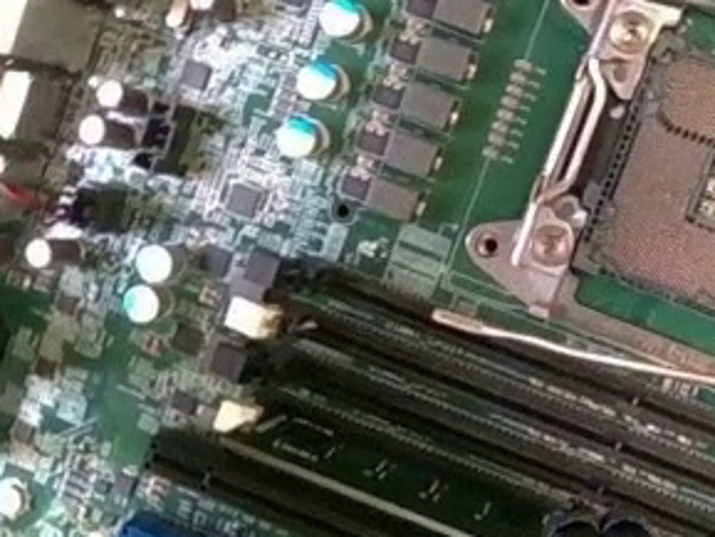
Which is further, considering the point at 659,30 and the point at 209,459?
the point at 209,459

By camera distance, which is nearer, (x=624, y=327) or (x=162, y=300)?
(x=624, y=327)

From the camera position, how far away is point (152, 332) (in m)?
0.226

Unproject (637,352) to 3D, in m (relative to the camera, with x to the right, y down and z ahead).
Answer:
(0.058, 0.018, 0.198)

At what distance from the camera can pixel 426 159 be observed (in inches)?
7.90

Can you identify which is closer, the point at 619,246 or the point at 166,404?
the point at 619,246

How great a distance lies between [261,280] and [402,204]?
0.032 meters

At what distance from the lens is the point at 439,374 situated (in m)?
0.205

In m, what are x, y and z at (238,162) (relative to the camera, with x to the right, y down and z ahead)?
(-0.025, -0.023, 0.219)

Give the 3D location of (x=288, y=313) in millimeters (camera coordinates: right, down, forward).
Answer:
(-14, 9, 207)

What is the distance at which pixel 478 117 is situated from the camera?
204mm

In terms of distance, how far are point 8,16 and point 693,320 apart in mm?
148

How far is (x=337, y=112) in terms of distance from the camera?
212 mm

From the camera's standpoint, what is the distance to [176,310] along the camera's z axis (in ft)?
0.738

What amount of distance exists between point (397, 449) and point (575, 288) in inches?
2.00

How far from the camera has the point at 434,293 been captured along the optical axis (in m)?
0.210

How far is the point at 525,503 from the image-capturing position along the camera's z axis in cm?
20.0

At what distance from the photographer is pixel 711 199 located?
0.194 metres

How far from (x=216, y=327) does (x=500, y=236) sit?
0.065 meters

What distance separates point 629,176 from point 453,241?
40 mm

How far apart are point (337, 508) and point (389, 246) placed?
0.185 ft
